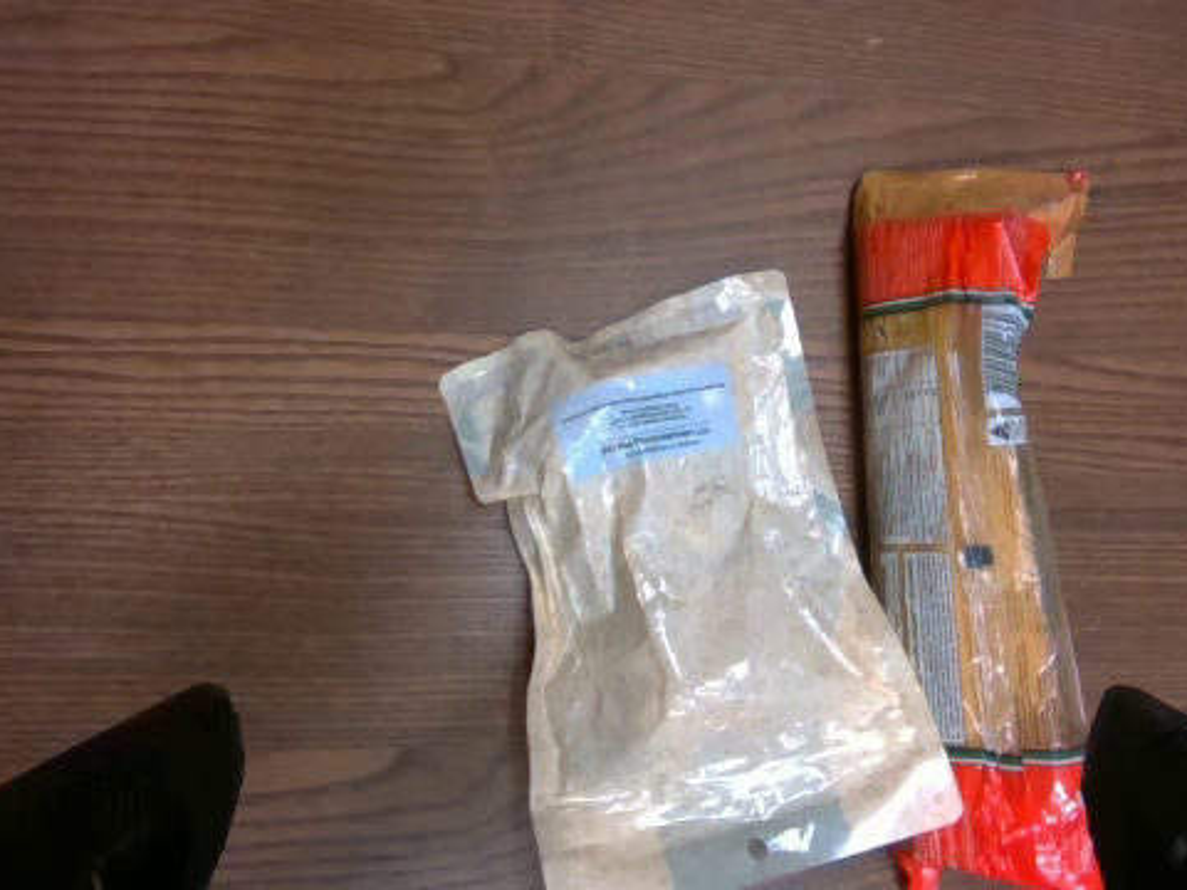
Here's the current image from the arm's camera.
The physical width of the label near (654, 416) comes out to 3.1 centimeters.
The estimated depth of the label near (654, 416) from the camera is 30.7 centimeters.
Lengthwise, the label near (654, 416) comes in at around 7.2 centimeters.
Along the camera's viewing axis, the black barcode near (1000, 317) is 30.9 centimeters out.
